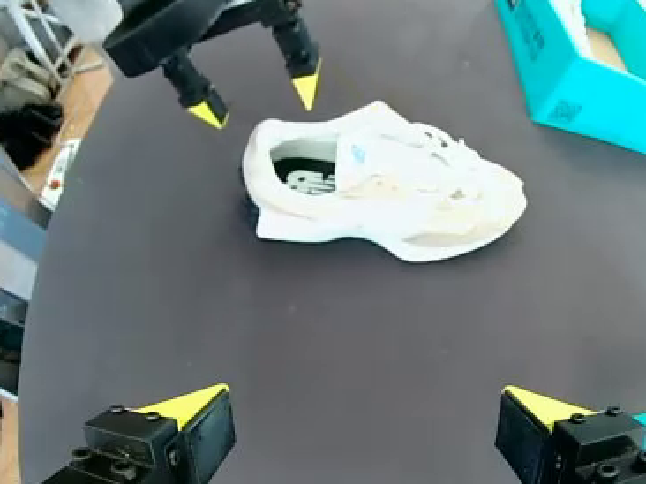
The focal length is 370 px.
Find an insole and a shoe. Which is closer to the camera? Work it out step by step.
Insole: pixel (304, 175), depth ~ 36.0 cm
Shoe: pixel (387, 181), depth ~ 30.0 cm
Comparison: 30.0 < 36.0
Answer: shoe
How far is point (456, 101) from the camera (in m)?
0.468
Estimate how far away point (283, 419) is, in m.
0.321
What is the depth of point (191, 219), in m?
0.377
